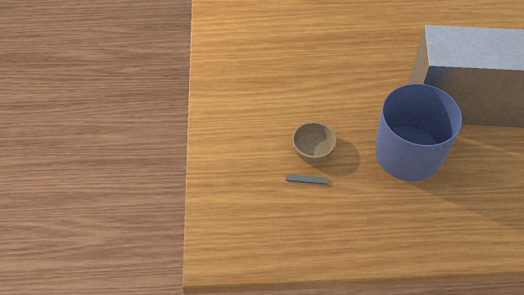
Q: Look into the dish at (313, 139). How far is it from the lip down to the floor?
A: 2.1 cm
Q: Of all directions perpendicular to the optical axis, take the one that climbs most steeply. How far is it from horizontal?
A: 34°
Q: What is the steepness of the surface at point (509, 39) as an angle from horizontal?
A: 0°
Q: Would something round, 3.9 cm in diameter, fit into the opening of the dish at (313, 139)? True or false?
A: true
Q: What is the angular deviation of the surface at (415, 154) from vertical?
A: 1°
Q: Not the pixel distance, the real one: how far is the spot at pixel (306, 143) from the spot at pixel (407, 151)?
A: 18.0 cm
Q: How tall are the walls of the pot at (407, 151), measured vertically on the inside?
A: 10.4 cm
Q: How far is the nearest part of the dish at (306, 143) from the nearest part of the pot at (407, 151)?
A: 6.4 cm
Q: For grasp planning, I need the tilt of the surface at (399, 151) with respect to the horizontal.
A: 89°
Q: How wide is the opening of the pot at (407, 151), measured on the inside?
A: 11.6 cm
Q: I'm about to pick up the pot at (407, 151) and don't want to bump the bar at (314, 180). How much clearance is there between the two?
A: 9.0 cm
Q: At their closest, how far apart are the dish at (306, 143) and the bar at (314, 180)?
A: 2.5 cm
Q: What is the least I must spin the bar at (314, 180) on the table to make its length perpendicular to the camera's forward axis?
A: 6°
